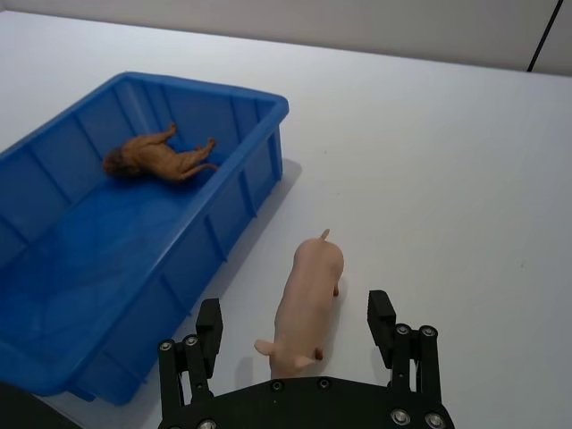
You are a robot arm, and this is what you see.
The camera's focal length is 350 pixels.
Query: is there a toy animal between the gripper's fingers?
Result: yes, there is
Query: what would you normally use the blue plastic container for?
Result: it's normally used for storing or carrying things.
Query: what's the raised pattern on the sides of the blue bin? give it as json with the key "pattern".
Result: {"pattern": "vertical ribs"}
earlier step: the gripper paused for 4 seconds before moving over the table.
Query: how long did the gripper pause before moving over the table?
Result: it paused for 4 seconds.
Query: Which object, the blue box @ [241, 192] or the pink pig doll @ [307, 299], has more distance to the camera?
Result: The blue box is more distant.
